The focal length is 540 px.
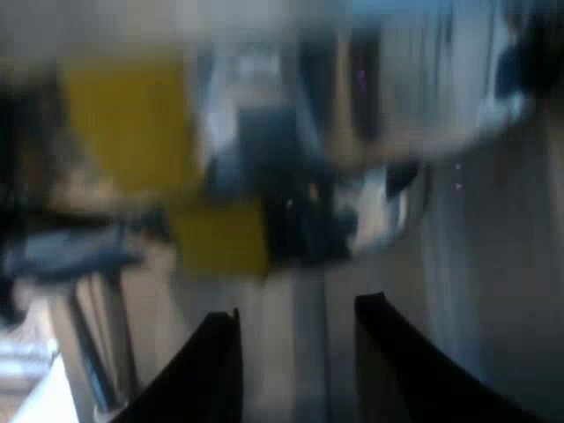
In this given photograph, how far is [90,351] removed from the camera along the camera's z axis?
18.7 cm

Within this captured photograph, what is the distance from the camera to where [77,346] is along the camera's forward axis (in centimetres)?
18.6

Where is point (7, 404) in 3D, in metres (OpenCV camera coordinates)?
(-0.143, 0.093, 0.274)

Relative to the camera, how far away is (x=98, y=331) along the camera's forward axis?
18.6 cm

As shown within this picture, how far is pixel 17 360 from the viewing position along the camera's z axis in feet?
0.887

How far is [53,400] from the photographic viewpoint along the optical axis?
0.265 meters

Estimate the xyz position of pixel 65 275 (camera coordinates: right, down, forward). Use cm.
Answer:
(-4.1, 1.0, 9.9)

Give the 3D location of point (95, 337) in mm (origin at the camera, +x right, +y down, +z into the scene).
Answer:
(-67, 40, 186)

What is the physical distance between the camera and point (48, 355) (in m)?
0.287

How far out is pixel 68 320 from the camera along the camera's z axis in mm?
182

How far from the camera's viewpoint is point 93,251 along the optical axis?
0.098 m

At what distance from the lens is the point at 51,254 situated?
96 mm
